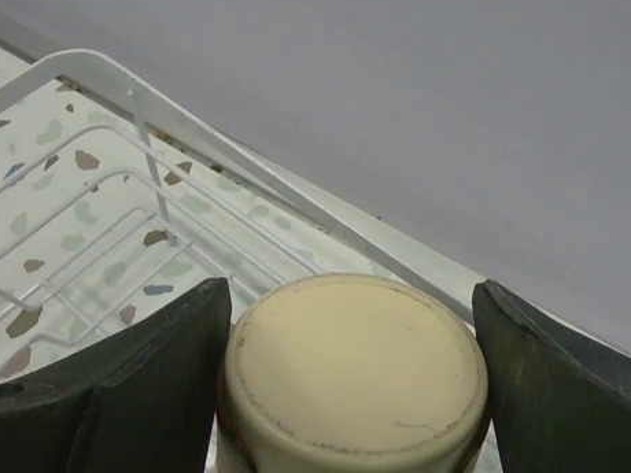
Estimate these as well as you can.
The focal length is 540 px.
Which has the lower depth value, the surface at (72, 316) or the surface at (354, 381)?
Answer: The surface at (354, 381).
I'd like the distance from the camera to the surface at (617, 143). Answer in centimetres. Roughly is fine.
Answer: About 20 cm.
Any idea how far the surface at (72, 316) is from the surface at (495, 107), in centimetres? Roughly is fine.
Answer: About 24 cm.
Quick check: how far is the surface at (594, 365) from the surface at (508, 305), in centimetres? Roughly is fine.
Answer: About 4 cm.
